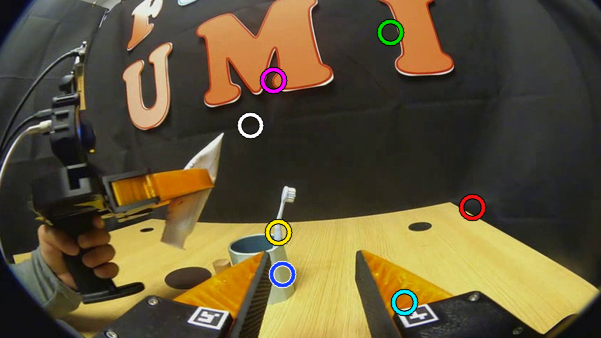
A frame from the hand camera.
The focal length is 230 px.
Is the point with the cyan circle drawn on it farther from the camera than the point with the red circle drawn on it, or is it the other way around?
Of the point with the cyan circle drawn on it and the point with the red circle drawn on it, the one sitting further away is the point with the red circle drawn on it.
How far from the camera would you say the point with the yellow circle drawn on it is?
Judging by eye, the point with the yellow circle drawn on it is 30.3 cm from the camera.
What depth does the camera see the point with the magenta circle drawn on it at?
The distance between the lens and the point with the magenta circle drawn on it is 53.3 cm.
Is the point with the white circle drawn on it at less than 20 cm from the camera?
no
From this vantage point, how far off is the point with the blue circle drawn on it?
From where the picture was taken, the point with the blue circle drawn on it is about 28.1 cm away.
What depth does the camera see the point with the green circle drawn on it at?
In this image, the depth of the point with the green circle drawn on it is roughly 43.0 cm.
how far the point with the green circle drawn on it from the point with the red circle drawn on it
The direct distance between the point with the green circle drawn on it and the point with the red circle drawn on it works out to 60.2 cm.
